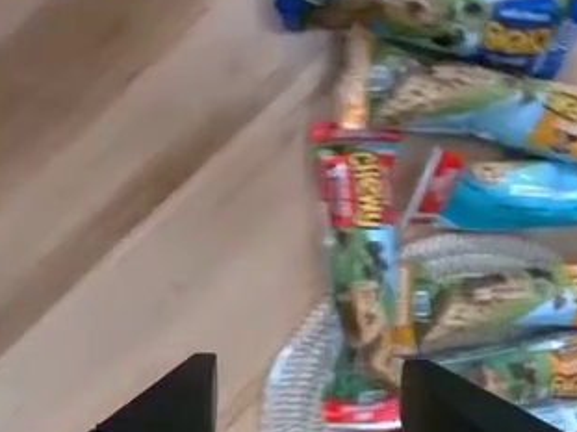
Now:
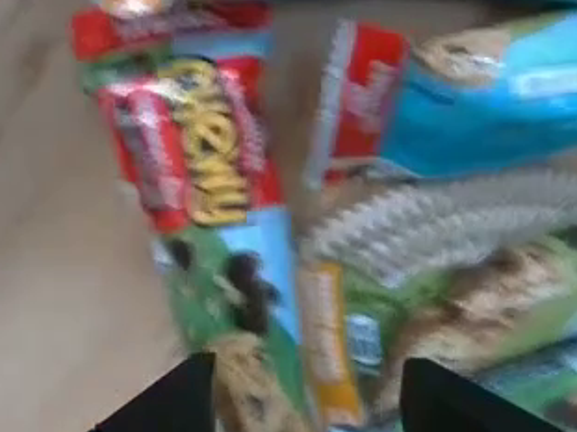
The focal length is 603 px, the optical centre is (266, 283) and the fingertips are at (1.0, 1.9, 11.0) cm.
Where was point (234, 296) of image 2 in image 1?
[369, 261]
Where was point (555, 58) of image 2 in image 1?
[532, 180]
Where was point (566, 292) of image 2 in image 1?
[527, 296]
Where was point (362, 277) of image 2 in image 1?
[424, 272]
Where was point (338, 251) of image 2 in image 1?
[412, 259]
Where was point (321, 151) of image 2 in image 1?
[413, 208]
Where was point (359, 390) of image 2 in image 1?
[413, 332]
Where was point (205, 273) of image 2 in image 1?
[355, 248]
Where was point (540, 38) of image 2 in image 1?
[526, 170]
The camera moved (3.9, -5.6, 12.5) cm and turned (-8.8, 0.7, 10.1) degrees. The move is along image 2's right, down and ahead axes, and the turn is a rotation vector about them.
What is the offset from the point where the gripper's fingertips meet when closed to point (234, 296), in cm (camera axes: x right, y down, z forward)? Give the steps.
Same point in image 1: (369, 261)
Lens distortion: small
Corrected for the turn = (369, 261) rotated by (8.8, -0.7, -10.1) degrees = (350, 150)
Disparity in y = 150 - 296 = -146 px
Pixels from centre = 150 - 283 = -133 px
Depth = (focal length · move down - pixels from centre · move ahead) / disparity = (603 · (-5.6) - (-133) · 12.5) / (-146) = (-3376.8 - (-1662.5)) / (-146) = -1714.3 / (-146) = 11.7 cm
Right of the camera = (x - centre x) · depth / focal length = (234 - 266) · 11.7 / 603 = -0.6 cm
Down from the camera = (y - centre y) · depth / focal length = (296 - 283) · 11.7 / 603 = 0.3 cm
Offset = (right, down, depth) - fingertips = (-0.6, 0.3, 11.7) - (1.0, 1.9, 11.0) = (-1.6, -1.6, 0.7) cm
If I closed now, would that point be between the fingertips? maybe
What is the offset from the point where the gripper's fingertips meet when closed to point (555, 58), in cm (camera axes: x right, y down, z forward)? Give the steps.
Same point in image 1: (532, 180)
Lens distortion: small
Corrected for the turn = (532, 180) rotated by (8.8, -0.7, -10.1) degrees = (504, 35)
Disparity in x = 504 - 555 = -51 px
Pixels from centre = 504 - 266 = 238 px
Depth = (focal length · move right - pixels from centre · move ahead) / disparity = (603 · 3.9 - 238 · 12.5) / (-51) = (2351.7 - 2975) / (-51) = -623.3 / (-51) = 12.2 cm
Right of the camera = (x - centre x) · depth / focal length = (555 - 266) · 12.2 / 603 = 5.8 cm
Down from the camera = (y - centre y) · depth / focal length = (58 - 283) · 12.2 / 603 = -4.6 cm
Offset = (right, down, depth) - fingertips = (5.8, -4.6, 12.2) - (1.0, 1.9, 11.0) = (4.8, -6.5, 1.2) cm
If I closed now, would that point be between the fingertips? no
